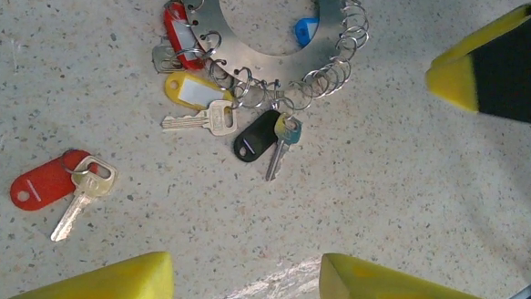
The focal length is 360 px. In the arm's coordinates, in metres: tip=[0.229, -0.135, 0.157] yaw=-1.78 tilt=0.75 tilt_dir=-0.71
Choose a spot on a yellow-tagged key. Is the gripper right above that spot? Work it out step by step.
Yellow-tagged key: at (189, 90)
Where the gripper would land: (153, 228)
Offset right in the picture ≈ 0.019 m
Offset up in the picture ≈ 0.092 m
Picture right, in the arm's axes = (cos(yaw), sin(yaw)) = (cos(-1.78), sin(-1.78)) = (-0.208, -0.978)
Picture up, in the arm's axes = (-sin(yaw), cos(yaw)) = (0.978, -0.208)
Move = offset right × picture right + offset up × picture up = 0.019 × (-0.208, -0.978) + 0.092 × (0.978, -0.208) = (0.086, -0.038) m
Target = tip + move = (0.229, -0.135) + (0.086, -0.038) = (0.315, -0.173) m
Length of the move = √(0.086² + (-0.038)²) = 0.094 m
Lined up (within 0.02 m)? 0.094 ≥ 0.02, so no
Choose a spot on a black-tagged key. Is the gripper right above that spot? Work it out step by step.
Black-tagged key: at (258, 136)
Where the gripper would land: (153, 228)
Offset right in the picture ≈ 0.071 m
Offset up in the picture ≈ 0.064 m
Picture right, in the arm's axes = (cos(yaw), sin(yaw)) = (cos(-1.78), sin(-1.78)) = (-0.208, -0.978)
Picture up, in the arm's axes = (-sin(yaw), cos(yaw)) = (0.978, -0.208)
Move = offset right × picture right + offset up × picture up = 0.071 × (-0.208, -0.978) + 0.064 × (0.978, -0.208) = (0.048, -0.083) m
Target = tip + move = (0.229, -0.135) + (0.048, -0.083) = (0.277, -0.218) m
Length of the move = √(0.048² + (-0.083)²) = 0.096 m
Lined up (within 0.02 m)? 0.096 ≥ 0.02, so no
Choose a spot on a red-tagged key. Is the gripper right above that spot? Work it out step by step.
Red-tagged key: at (47, 183)
Where the gripper would land: (153, 228)
Offset right in the picture ≈ -0.063 m
Offset up in the picture ≈ 0.027 m
Picture right, in the arm's axes = (cos(yaw), sin(yaw)) = (cos(-1.78), sin(-1.78)) = (-0.208, -0.978)
Picture up, in the arm's axes = (-sin(yaw), cos(yaw)) = (0.978, -0.208)
Move = offset right × picture right + offset up × picture up = -0.063 × (-0.208, -0.978) + 0.027 × (0.978, -0.208) = (0.040, 0.056) m
Target = tip + move = (0.229, -0.135) + (0.040, 0.056) = (0.269, -0.079) m
Length of the move = √(0.040² + 0.056²) = 0.069 m
Lined up (within 0.02 m)? 0.069 ≥ 0.02, so no
